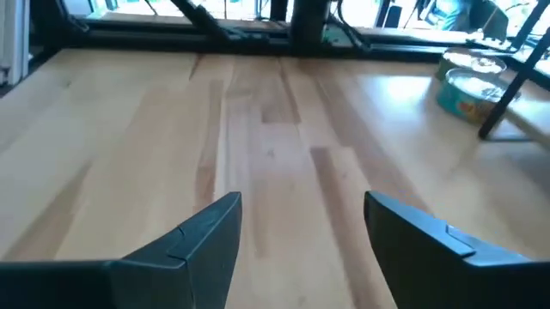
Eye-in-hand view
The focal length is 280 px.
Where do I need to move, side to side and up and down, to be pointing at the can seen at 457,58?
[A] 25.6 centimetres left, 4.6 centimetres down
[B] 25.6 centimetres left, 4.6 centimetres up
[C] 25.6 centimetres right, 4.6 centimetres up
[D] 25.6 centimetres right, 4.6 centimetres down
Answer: [C]
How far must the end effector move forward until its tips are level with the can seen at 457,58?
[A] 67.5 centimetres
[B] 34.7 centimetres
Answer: [B]
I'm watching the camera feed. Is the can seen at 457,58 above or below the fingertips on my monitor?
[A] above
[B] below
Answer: [A]
